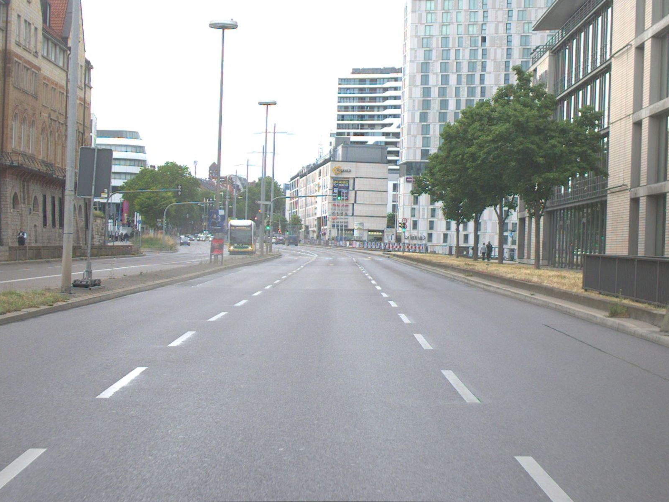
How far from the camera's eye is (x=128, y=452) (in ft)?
31.9

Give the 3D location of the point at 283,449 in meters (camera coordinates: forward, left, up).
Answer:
(9.93, 0.36, -1.37)

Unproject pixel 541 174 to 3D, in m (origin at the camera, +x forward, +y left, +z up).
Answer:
(65.06, -9.38, 3.43)

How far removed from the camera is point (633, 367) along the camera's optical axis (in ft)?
54.4

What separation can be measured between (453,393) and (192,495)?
5.85 meters

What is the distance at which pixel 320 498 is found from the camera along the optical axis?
822cm

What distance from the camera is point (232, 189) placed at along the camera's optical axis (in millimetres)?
72817

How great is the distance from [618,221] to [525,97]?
51.3 feet

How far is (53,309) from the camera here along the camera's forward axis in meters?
26.3

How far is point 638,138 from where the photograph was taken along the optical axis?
235ft

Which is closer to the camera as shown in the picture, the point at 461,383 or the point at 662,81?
the point at 461,383

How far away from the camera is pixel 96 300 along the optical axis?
100ft

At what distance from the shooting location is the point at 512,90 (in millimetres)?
80100

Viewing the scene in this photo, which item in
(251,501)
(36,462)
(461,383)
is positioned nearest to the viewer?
(251,501)

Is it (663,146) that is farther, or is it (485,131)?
(485,131)

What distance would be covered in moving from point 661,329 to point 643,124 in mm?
50609

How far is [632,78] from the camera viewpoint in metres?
74.0

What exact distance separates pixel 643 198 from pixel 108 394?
195ft

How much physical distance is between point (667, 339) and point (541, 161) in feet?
148

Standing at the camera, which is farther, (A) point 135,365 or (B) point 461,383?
(A) point 135,365

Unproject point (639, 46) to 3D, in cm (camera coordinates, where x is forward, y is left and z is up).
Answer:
(7209, -1530, 1019)

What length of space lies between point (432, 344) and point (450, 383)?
4.76 m

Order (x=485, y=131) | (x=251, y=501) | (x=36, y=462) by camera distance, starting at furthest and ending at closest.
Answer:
(x=485, y=131), (x=36, y=462), (x=251, y=501)
